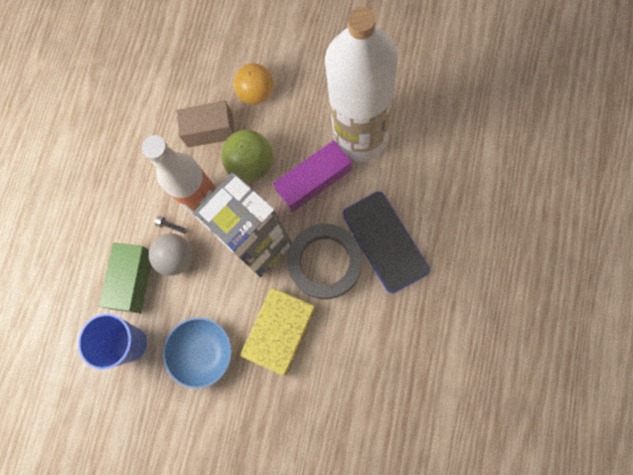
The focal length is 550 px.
> is the bottle at (361, 85) nearer to camera compared to the ball at (170, 254)
(yes/no)
yes
> From this vantage point, how far off is the box at (244, 225)?
Around 67.5 centimetres.
> Quick one: pixel (223, 52) nearer the lens than pixel (116, 430)? (yes/no)
no
> Estimate the true distance between the ball at (170, 254) and the box at (244, 225).
Looks like 19.4 centimetres.
> Need the camera-distance difference: pixel (8, 55) minus pixel (375, 347).
Approximately 17.0 centimetres.
